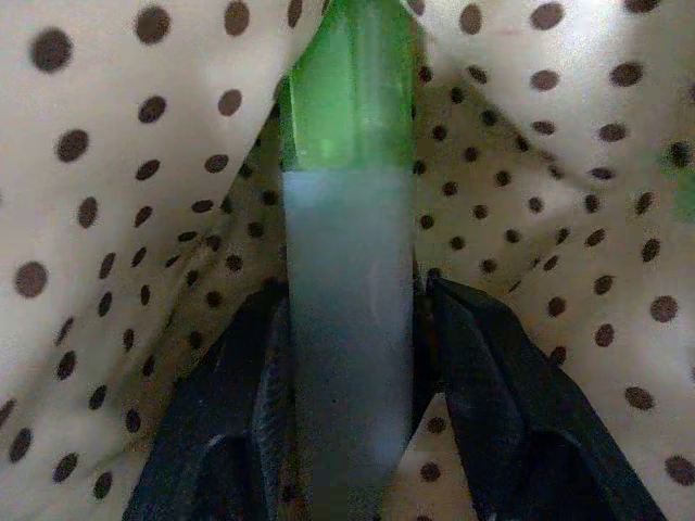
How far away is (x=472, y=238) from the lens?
0.102 meters

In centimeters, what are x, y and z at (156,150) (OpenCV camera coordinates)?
(-2.8, -1.7, 6.5)

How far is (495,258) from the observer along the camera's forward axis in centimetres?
10.2

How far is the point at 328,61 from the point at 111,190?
4.3cm

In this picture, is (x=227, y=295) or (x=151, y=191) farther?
(x=227, y=295)

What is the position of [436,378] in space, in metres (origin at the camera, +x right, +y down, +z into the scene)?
(0.022, 0.027, 0.099)

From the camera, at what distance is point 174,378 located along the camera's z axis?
96 millimetres

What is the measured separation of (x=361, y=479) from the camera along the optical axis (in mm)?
88

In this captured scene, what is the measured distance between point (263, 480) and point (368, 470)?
3.1 cm

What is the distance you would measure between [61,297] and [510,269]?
9.0cm

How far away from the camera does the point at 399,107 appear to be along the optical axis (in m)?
0.080

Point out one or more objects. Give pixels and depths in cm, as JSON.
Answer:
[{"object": "light green marker", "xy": [350, 216], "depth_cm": 8.2}]

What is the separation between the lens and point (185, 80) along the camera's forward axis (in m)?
0.062

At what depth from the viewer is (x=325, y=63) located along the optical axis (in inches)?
3.00

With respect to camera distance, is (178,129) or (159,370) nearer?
(178,129)

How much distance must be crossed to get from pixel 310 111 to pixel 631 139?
0.057m

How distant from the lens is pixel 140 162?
6.4 centimetres
